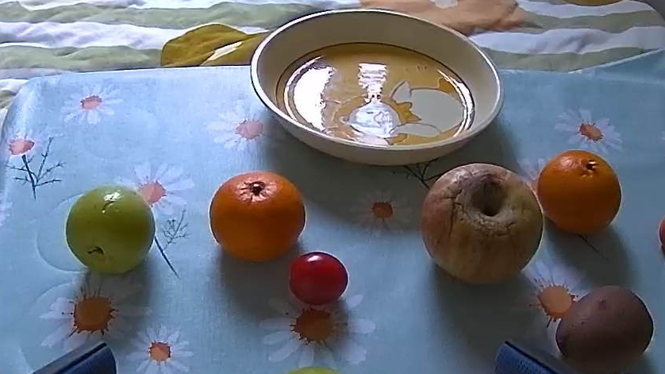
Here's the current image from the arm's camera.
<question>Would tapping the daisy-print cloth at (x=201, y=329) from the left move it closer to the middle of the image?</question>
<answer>yes</answer>
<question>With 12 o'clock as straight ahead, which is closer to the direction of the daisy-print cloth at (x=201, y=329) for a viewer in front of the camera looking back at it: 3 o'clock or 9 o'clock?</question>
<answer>3 o'clock</answer>
